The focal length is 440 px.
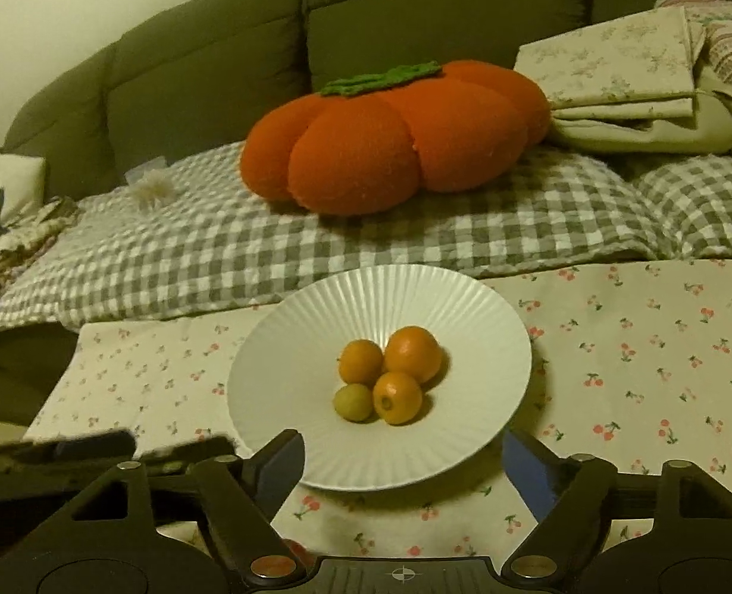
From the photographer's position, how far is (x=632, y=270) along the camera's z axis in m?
0.341

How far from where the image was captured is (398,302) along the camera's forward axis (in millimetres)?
372

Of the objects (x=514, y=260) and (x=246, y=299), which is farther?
(x=246, y=299)

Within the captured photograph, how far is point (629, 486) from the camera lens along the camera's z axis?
0.240 feet

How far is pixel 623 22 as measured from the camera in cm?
49.6

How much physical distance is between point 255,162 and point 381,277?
0.201m

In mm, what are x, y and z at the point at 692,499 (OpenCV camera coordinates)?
(65, 40, 64)

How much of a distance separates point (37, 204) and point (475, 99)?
124.0 centimetres

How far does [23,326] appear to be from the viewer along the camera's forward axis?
589mm

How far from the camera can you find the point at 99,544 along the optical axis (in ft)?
0.176

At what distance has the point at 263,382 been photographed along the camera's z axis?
321mm

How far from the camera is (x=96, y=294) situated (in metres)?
0.522

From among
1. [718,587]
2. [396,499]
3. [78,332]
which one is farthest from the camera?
[78,332]

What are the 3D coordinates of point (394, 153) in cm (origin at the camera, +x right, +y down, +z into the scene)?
(2.4, -13.1, 38.9)

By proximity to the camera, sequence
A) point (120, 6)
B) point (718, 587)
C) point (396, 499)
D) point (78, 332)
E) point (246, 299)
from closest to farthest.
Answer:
1. point (718, 587)
2. point (396, 499)
3. point (246, 299)
4. point (78, 332)
5. point (120, 6)

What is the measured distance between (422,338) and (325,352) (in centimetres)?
8.8

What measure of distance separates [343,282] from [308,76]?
2.316ft

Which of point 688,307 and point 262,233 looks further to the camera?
point 262,233

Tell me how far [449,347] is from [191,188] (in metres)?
0.566

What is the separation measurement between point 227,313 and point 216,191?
24.0 centimetres

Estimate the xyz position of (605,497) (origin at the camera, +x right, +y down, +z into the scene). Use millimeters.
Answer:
(45, 38, 69)

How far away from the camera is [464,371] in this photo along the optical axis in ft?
1.003

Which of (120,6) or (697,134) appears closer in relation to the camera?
(697,134)
